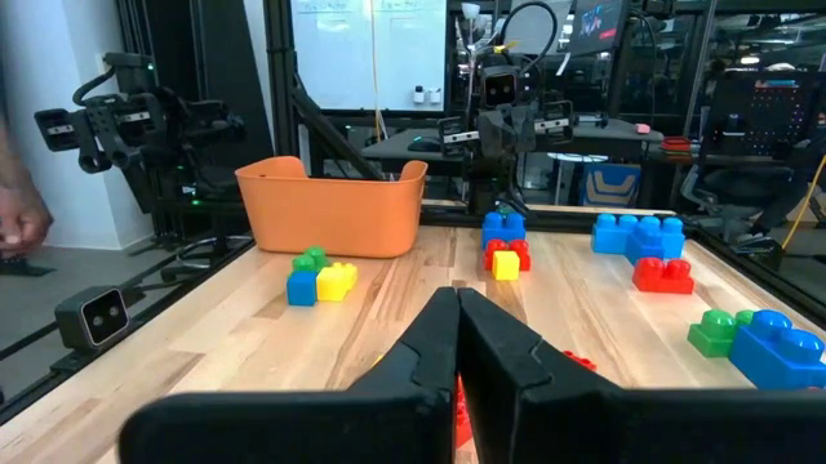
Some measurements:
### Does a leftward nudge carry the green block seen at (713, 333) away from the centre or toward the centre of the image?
toward the centre

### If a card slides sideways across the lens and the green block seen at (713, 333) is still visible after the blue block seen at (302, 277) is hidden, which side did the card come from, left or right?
left

